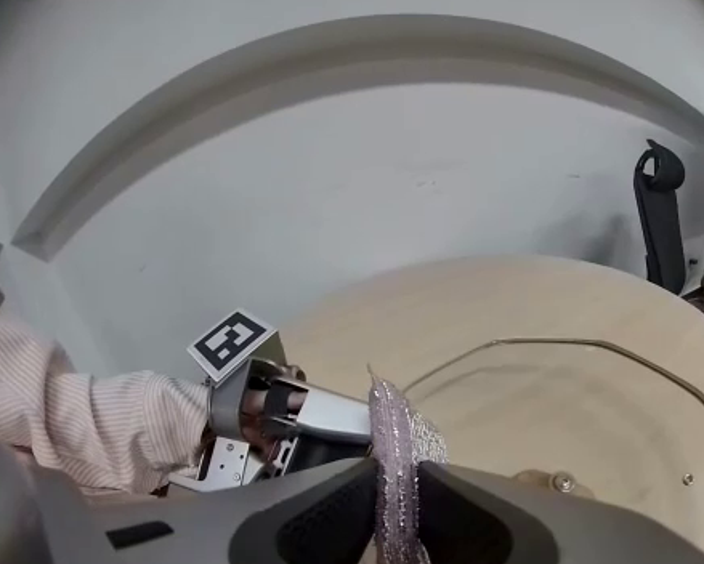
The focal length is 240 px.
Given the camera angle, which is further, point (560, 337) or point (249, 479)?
point (560, 337)

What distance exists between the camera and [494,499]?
0.045m

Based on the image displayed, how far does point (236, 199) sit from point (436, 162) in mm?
646

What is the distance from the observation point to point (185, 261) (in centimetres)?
81.2

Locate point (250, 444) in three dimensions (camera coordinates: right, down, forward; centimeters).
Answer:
(-8.6, 12.4, 16.4)

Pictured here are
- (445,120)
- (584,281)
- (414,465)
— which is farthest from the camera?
(445,120)

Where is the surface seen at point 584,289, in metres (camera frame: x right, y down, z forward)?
(0.477, -0.009, 0.369)

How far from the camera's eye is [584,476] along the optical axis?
10.2 cm

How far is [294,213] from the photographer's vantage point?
2.594 ft

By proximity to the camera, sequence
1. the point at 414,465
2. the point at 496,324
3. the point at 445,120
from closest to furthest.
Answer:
the point at 414,465 < the point at 496,324 < the point at 445,120

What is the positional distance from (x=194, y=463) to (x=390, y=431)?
6.74 inches

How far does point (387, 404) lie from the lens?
0.338ft

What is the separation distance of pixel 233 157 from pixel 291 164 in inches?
7.33

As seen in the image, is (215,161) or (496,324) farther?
(215,161)

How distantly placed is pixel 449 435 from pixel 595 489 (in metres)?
0.150

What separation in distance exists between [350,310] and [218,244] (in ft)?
1.722

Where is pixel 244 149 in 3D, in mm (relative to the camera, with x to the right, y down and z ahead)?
(-340, -417, 734)

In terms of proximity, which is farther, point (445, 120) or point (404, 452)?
point (445, 120)

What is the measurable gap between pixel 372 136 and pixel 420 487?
0.855m

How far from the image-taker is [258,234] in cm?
80.2

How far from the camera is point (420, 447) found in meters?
0.091

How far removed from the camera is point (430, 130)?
728mm

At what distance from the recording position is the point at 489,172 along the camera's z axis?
2.492 ft
